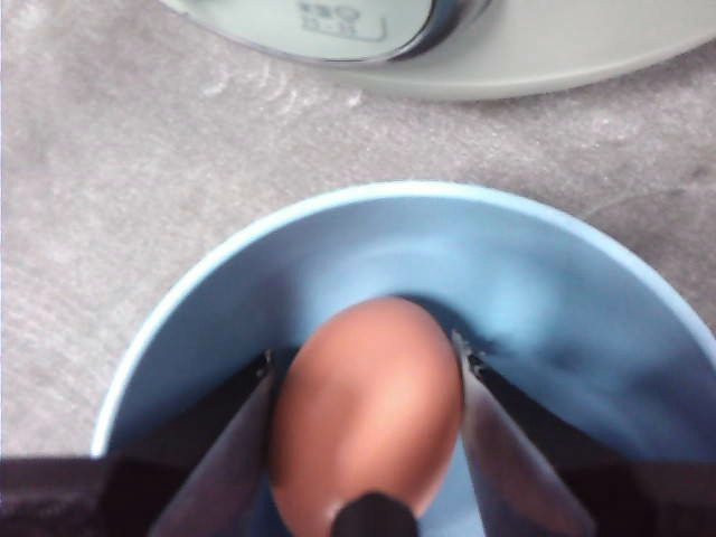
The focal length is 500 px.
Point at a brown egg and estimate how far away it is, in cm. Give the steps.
Location: (369, 411)
Edge pixels: (273, 417), (460, 417)
Size in pixels = 460 - 273 = 187 px
Real size ≈ 4.3 cm
Depth = focal length · real size / size in pixels = 500 · 4.3 / 187 = 11.5 cm
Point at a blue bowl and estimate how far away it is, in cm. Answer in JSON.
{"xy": [585, 329], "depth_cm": 11.2}
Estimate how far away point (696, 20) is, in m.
0.109
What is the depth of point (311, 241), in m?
0.112
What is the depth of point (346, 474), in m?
0.102
